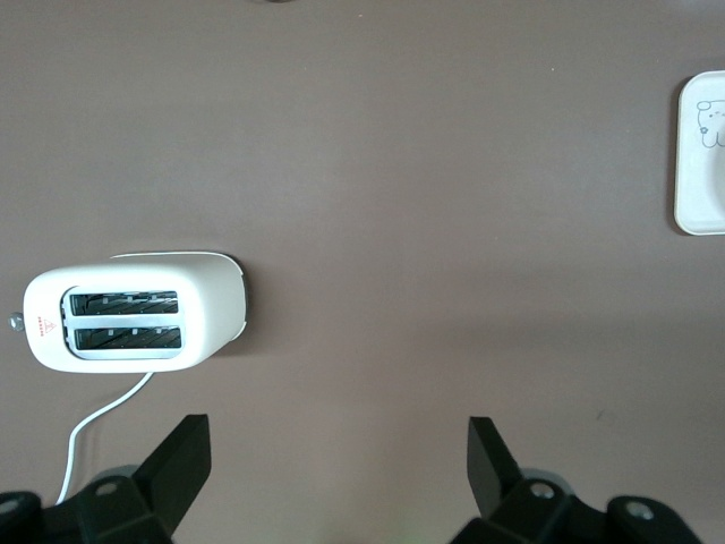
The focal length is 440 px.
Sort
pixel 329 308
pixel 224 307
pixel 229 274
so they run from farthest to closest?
pixel 329 308, pixel 229 274, pixel 224 307

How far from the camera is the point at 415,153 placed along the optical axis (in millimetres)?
623

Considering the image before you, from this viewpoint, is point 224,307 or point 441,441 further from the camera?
point 441,441

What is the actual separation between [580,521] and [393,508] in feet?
2.181

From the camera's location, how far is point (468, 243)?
0.637m

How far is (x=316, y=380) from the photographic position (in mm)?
670

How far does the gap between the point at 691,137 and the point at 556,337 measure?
13.00 inches

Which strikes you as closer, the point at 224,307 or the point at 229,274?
the point at 224,307

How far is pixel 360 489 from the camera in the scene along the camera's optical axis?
2.259 ft

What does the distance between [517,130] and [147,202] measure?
1.784 ft

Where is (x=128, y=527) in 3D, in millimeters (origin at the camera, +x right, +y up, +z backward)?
(-49, -51, -89)

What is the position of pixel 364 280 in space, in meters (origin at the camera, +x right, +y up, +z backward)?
(-0.003, -0.005, -0.648)

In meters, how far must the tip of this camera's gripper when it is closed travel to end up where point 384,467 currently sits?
0.571

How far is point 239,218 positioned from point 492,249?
14.62 inches

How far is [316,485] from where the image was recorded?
0.691 meters

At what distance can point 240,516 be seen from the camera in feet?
2.302

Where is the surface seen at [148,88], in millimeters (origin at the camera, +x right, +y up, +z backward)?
(-311, 269, -624)

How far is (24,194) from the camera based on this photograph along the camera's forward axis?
64.9cm

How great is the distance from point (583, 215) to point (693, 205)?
0.488 ft

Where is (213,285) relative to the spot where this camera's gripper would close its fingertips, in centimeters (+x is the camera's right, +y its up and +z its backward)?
(-18.3, 5.2, -39.1)

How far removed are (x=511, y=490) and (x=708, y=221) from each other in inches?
26.79

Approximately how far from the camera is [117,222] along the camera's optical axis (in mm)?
650

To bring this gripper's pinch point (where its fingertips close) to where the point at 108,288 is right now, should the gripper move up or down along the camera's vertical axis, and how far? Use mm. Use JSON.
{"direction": "up", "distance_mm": 49}

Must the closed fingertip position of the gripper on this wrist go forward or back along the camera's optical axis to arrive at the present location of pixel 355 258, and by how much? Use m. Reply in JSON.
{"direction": "forward", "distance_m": 0.481}

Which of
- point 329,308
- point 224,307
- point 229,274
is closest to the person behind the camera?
point 224,307

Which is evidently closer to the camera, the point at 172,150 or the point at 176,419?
the point at 172,150

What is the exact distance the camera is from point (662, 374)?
65.1 centimetres
